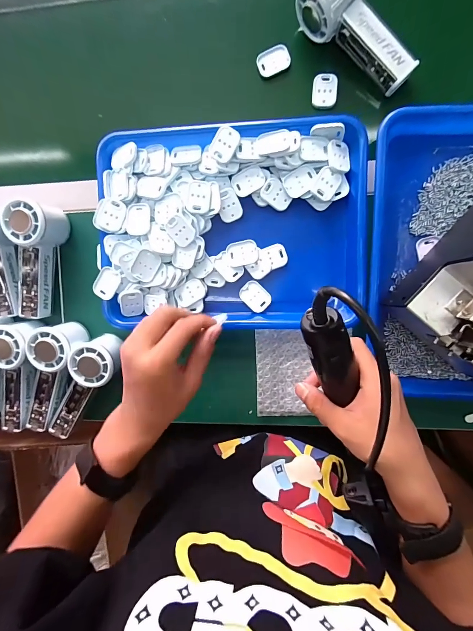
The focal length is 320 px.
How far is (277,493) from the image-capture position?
1.196 feet

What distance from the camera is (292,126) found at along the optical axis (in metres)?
0.37

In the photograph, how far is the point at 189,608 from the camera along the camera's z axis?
22.3 centimetres

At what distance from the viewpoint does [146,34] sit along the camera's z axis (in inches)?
17.05

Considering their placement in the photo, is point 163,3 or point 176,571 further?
point 163,3

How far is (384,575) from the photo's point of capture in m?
0.29

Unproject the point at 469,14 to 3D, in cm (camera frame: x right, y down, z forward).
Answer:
(55.7, -72.0, 75.7)

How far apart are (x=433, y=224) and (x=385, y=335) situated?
0.14 m

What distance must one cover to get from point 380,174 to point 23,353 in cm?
48.7

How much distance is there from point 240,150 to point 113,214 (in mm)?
177

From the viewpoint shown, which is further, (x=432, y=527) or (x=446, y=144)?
(x=446, y=144)

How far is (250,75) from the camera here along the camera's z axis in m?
0.45

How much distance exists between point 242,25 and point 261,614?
0.62 metres

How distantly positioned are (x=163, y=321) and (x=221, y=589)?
0.22 metres

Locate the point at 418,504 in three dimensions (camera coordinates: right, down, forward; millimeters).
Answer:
(161, 167, 280)

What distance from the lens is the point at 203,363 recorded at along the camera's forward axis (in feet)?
1.03

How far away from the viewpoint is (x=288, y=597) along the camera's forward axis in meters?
0.23

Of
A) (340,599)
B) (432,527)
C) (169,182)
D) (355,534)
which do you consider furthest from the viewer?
(169,182)

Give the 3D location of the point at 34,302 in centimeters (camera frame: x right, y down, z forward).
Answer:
(-26.9, -1.7, 42.1)

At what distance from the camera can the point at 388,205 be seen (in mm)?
382

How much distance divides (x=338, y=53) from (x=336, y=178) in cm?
17.1

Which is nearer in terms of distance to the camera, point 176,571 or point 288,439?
point 176,571

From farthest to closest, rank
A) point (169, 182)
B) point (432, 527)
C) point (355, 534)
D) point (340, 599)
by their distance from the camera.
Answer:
point (169, 182), point (355, 534), point (432, 527), point (340, 599)
